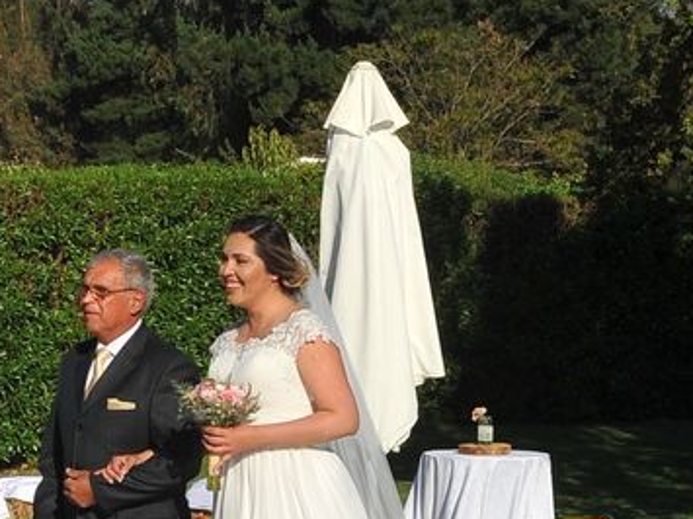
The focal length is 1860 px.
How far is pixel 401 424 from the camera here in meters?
11.7

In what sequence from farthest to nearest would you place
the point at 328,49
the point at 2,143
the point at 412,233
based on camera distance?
1. the point at 2,143
2. the point at 328,49
3. the point at 412,233

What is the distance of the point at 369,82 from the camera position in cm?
1230

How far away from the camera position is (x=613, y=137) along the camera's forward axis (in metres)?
16.2

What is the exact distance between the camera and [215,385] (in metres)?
5.78

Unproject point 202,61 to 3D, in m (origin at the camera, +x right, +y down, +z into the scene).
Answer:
(-3.32, -4.55, 42.75)

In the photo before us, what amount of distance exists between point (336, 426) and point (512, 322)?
706 inches

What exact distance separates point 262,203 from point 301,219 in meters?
0.63

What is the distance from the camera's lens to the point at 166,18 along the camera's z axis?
47855 millimetres

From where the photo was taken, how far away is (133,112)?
4567 cm

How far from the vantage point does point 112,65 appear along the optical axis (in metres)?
45.8

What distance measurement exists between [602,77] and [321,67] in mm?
6980

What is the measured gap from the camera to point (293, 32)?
137ft

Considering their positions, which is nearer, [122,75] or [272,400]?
[272,400]

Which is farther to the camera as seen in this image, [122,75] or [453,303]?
[122,75]

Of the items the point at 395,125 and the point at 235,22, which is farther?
the point at 235,22

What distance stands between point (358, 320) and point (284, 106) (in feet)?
98.8

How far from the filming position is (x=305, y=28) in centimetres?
4178

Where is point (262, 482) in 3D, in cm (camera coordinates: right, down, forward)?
(-27, 73, 612)

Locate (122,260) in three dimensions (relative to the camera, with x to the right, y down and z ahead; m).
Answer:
(-0.73, 0.00, 6.07)

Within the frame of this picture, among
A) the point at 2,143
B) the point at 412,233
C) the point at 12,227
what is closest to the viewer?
the point at 412,233

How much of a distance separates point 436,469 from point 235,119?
32.7m

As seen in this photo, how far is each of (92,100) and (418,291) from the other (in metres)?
36.1
